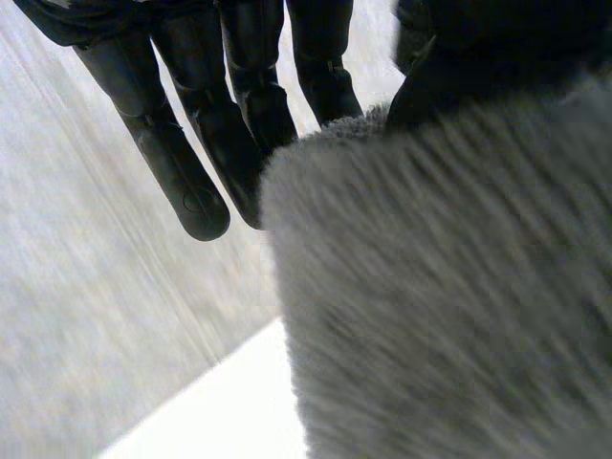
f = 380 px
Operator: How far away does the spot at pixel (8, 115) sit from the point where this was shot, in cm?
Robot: 55.5 cm.
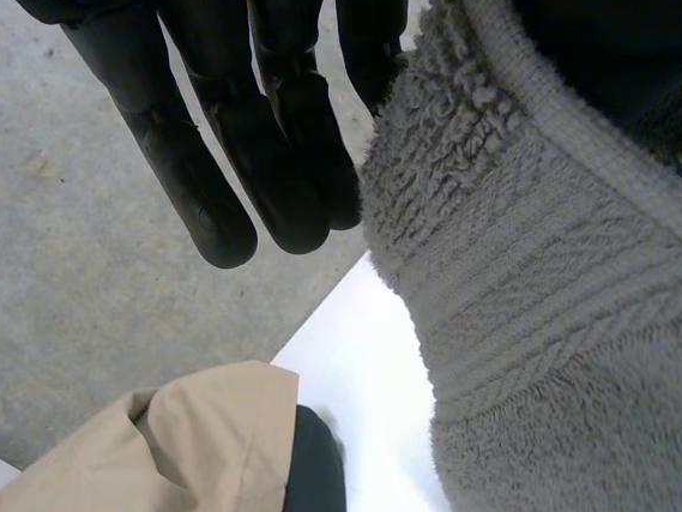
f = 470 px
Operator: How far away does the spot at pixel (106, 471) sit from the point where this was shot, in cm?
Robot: 29.9 cm.
